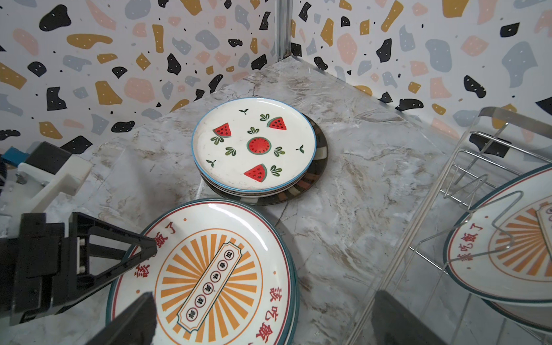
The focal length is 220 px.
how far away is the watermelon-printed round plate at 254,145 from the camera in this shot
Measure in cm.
Somewhere near 37.4 centimeters.

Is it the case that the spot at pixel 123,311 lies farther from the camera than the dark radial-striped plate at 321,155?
no

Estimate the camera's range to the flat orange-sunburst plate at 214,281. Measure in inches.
10.3 inches or so.

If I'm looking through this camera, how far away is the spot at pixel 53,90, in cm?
Close to 39.0 centimeters.

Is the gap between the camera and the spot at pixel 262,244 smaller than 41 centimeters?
yes

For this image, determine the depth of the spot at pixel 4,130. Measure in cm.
The depth is 37.2 centimeters.

